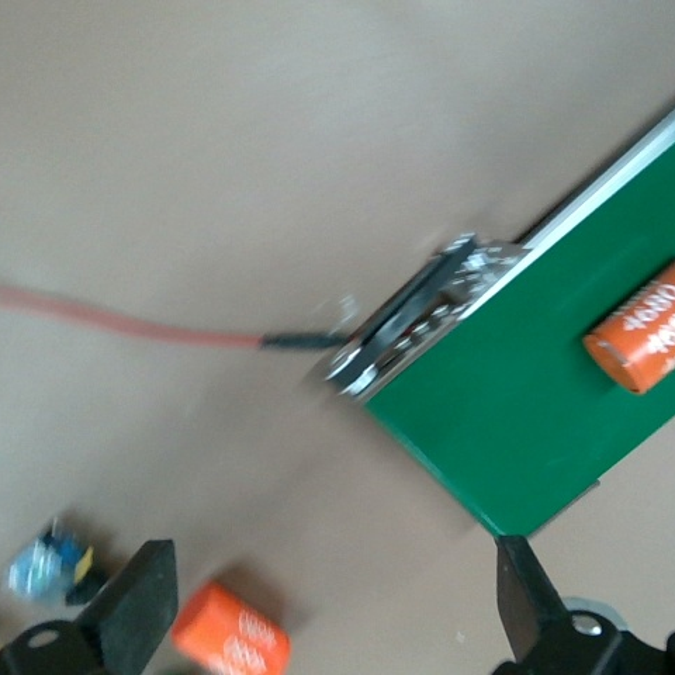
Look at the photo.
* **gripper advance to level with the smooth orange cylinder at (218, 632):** 0.21 m
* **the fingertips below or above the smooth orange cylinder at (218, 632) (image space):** above
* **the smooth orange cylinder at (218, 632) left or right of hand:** left
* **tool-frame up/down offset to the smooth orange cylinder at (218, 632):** 0.17 m down
